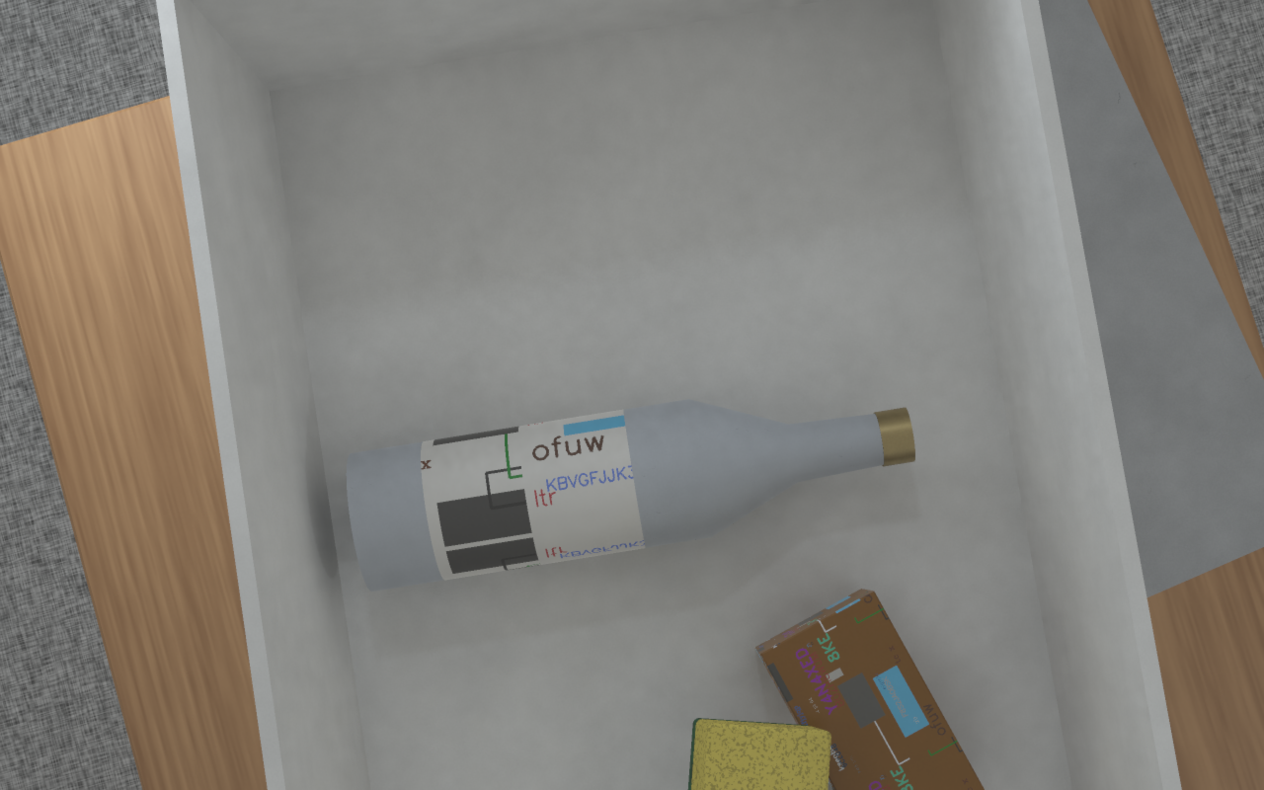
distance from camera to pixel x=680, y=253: 1.092 m
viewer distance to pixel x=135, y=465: 1.092 m
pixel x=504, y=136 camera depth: 1.100 m
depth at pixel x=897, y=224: 1.090 m
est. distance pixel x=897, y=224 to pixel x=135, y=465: 0.453 m
